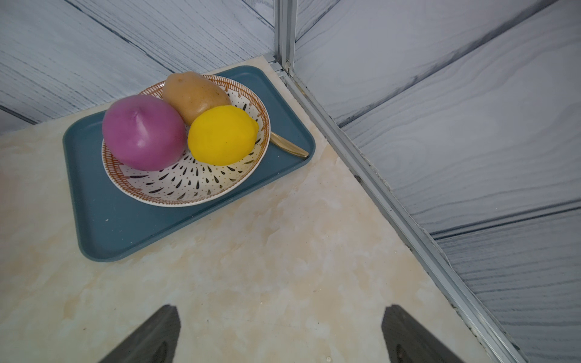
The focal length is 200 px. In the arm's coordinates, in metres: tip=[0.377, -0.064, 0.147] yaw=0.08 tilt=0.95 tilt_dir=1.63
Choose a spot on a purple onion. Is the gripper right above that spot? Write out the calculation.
Purple onion: pixel (143, 131)
Where the gripper would land: (284, 304)
Gap right in the image: about -0.151 m
Gap up in the image: about 0.146 m
Image right, in the arm's axes = (cos(yaw), sin(yaw)) = (cos(0.08), sin(0.08)) = (0.997, 0.080)
Image up, in the arm's axes = (-sin(yaw), cos(yaw)) = (-0.080, 0.997)
Move = gap right * image right + gap up * image up = -0.151 * (0.997, 0.080) + 0.146 * (-0.080, 0.997) = (-0.162, 0.133) m
New position = tip + move = (0.377, -0.064) + (-0.162, 0.133) = (0.215, 0.069) m
Length of the move = sqrt((-0.162)^2 + 0.133^2) = 0.210 m
Lined up (within 0.02 m)? 0.210 >= 0.02, so no
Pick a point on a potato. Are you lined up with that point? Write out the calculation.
Potato: pixel (194, 94)
Where the gripper would land: (284, 304)
Gap right in the image: about -0.115 m
Gap up in the image: about 0.208 m
Image right, in the arm's axes = (cos(yaw), sin(yaw)) = (cos(0.08), sin(0.08)) = (0.997, 0.080)
Image up, in the arm's axes = (-sin(yaw), cos(yaw)) = (-0.080, 0.997)
Move = gap right * image right + gap up * image up = -0.115 * (0.997, 0.080) + 0.208 * (-0.080, 0.997) = (-0.131, 0.198) m
New position = tip + move = (0.377, -0.064) + (-0.131, 0.198) = (0.246, 0.134) m
Length of the move = sqrt((-0.131)^2 + 0.198^2) = 0.237 m
Lined up (within 0.02 m)? 0.237 >= 0.02, so no
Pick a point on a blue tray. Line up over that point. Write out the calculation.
Blue tray: pixel (103, 220)
Where the gripper would land: (284, 304)
Gap right in the image: about -0.217 m
Gap up in the image: about 0.079 m
Image right, in the arm's axes = (cos(yaw), sin(yaw)) = (cos(0.08), sin(0.08)) = (0.997, 0.080)
Image up, in the arm's axes = (-sin(yaw), cos(yaw)) = (-0.080, 0.997)
Move = gap right * image right + gap up * image up = -0.217 * (0.997, 0.080) + 0.079 * (-0.080, 0.997) = (-0.223, 0.061) m
New position = tip + move = (0.377, -0.064) + (-0.223, 0.061) = (0.154, -0.003) m
Length of the move = sqrt((-0.223)^2 + 0.061^2) = 0.231 m
Lined up before the move (within 0.02 m)? 0.231 >= 0.02, so no
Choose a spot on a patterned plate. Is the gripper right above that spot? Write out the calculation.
Patterned plate: pixel (188, 185)
Where the gripper would land: (284, 304)
Gap right in the image: about -0.122 m
Gap up in the image: about 0.119 m
Image right, in the arm's axes = (cos(yaw), sin(yaw)) = (cos(0.08), sin(0.08)) = (0.997, 0.080)
Image up, in the arm's axes = (-sin(yaw), cos(yaw)) = (-0.080, 0.997)
Move = gap right * image right + gap up * image up = -0.122 * (0.997, 0.080) + 0.119 * (-0.080, 0.997) = (-0.131, 0.109) m
New position = tip + move = (0.377, -0.064) + (-0.131, 0.109) = (0.246, 0.045) m
Length of the move = sqrt((-0.131)^2 + 0.109^2) = 0.170 m
Lined up (within 0.02 m)? 0.170 >= 0.02, so no
